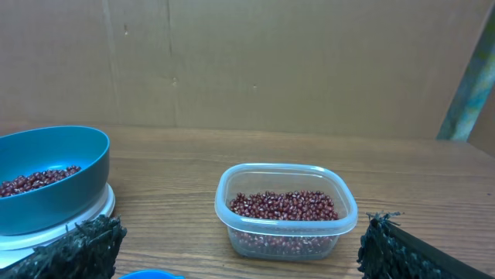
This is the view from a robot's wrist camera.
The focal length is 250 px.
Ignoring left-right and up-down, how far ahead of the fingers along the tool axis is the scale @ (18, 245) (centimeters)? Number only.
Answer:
11.6
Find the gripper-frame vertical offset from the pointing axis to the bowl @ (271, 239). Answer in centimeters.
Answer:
down by 13.5
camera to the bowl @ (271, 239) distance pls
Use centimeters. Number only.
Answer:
26.3
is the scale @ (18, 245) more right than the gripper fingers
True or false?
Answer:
false
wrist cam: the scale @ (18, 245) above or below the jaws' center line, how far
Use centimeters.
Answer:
down by 13.8
